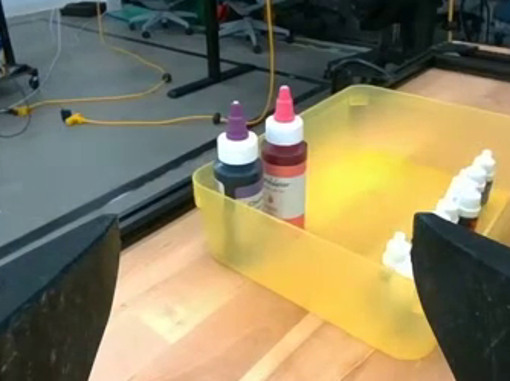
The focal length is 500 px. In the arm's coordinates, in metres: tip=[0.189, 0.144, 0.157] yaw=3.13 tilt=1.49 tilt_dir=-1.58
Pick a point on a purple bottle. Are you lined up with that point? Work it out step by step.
Purple bottle: pixel (237, 163)
Spot straight below the gripper: below the image
Error right in the image ≈ -0.001 m
Error up in the image ≈ 0.210 m
Image right, in the arm's axes = (cos(yaw), sin(yaw)) = (cos(3.13), sin(3.13)) = (-1.000, 0.012)
Image up, in the arm's axes = (-sin(yaw), cos(yaw)) = (-0.012, -1.000)
Move = error right × image right + error up × image up = -0.001 × (-1.000, 0.012) + 0.210 × (-0.012, -1.000) = (-0.002, -0.210) m
Target = tip + move = (0.189, 0.144) + (-0.002, -0.210) = (0.187, -0.066) m
Length of the move = √((-0.002)² + (-0.210)²) = 0.210 m
Lined up (within 0.02 m)? 0.210 ≥ 0.02, so no
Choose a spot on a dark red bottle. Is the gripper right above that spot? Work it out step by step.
Dark red bottle: pixel (283, 171)
Spot straight below the gripper: below the image
Error right in the image ≈ 0.032 m
Error up in the image ≈ 0.231 m
Image right, in the arm's axes = (cos(yaw), sin(yaw)) = (cos(3.13), sin(3.13)) = (-1.000, 0.012)
Image up, in the arm's axes = (-sin(yaw), cos(yaw)) = (-0.012, -1.000)
Move = error right × image right + error up × image up = 0.032 × (-1.000, 0.012) + 0.231 × (-0.012, -1.000) = (-0.035, -0.231) m
Target = tip + move = (0.189, 0.144) + (-0.035, -0.231) = (0.154, -0.087) m
Length of the move = √((-0.035)² + (-0.231)²) = 0.234 m
Lined up (within 0.02 m)? 0.234 ≥ 0.02, so no
